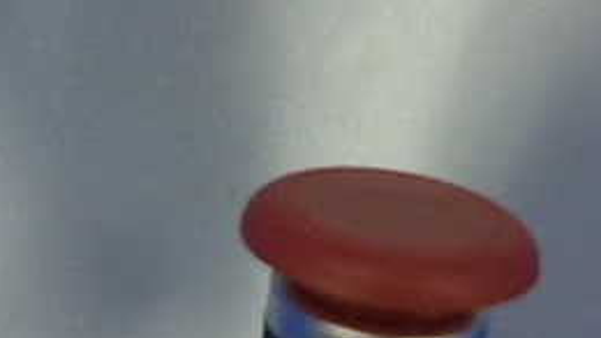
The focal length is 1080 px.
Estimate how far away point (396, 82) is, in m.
0.21
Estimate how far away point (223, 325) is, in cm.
21.7
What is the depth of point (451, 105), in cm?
21.0
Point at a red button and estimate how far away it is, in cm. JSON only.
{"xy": [391, 251], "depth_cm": 14.1}
